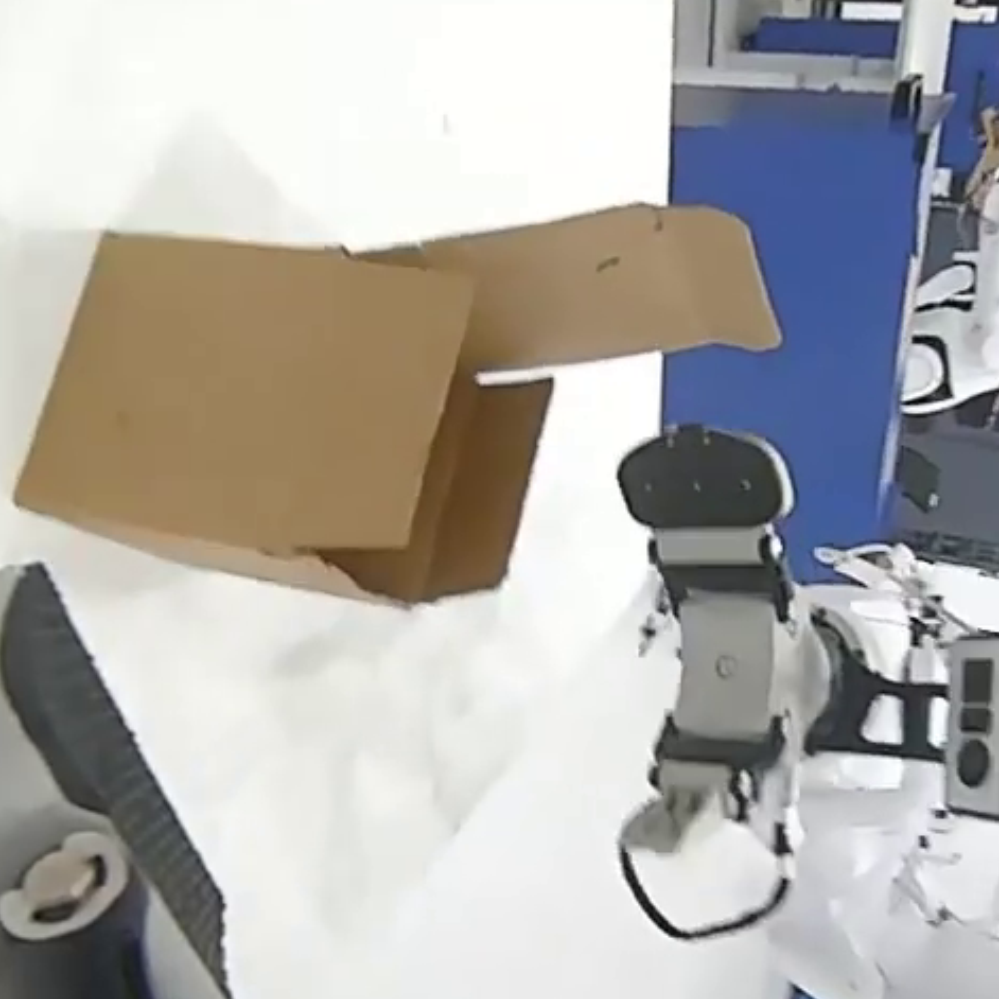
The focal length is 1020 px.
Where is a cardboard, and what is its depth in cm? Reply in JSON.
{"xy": [283, 414], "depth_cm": 25.4}
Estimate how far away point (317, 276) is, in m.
0.260
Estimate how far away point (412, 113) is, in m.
0.402
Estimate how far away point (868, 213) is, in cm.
117.5
